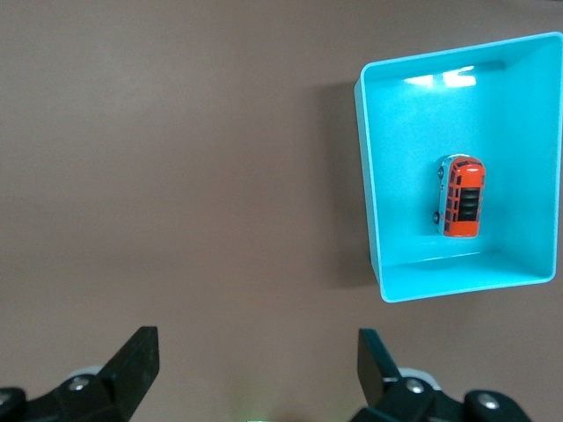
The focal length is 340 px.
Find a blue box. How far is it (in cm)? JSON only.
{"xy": [484, 101], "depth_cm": 50.8}
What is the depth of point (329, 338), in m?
0.607
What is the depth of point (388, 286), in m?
0.511
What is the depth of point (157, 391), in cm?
64.1
